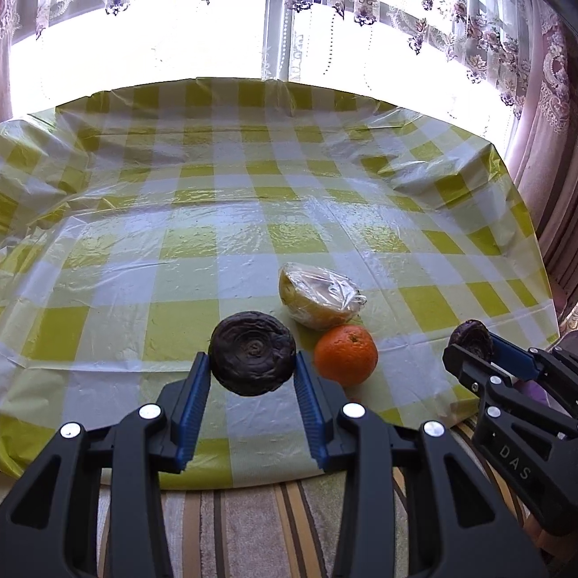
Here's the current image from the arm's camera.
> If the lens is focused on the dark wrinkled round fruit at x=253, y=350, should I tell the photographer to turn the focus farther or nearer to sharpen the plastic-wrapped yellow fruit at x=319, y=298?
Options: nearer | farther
farther
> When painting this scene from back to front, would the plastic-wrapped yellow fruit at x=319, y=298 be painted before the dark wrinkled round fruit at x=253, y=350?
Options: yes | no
yes
